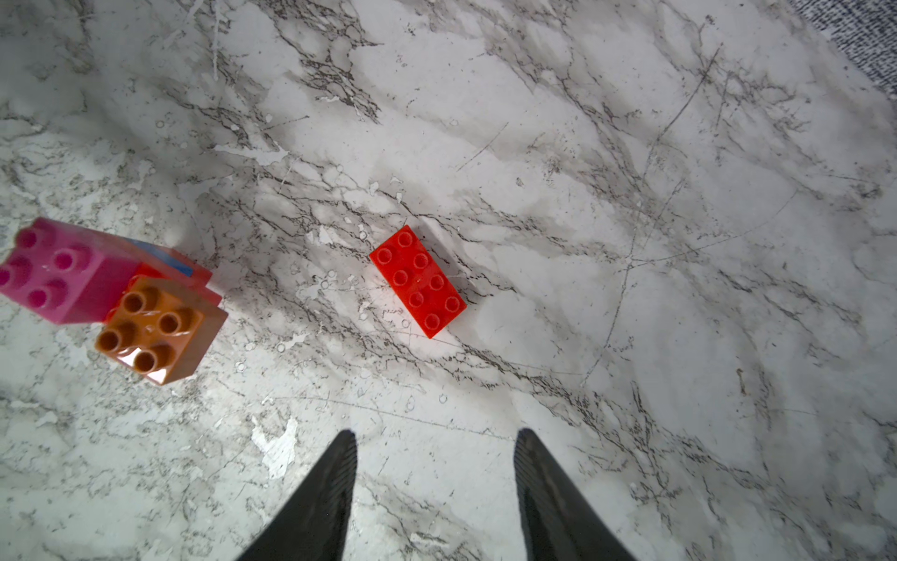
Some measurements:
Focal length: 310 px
Which side of the image has the orange lego brick at (x=163, y=326) in it, left or right? Return JSON.
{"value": "left"}
From the camera's perspective, if the gripper moves sideways to knock the pink brick at (x=67, y=273) aside, is the gripper side farthest from the pink brick at (x=67, y=273) its left or right? Return JSON.
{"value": "right"}
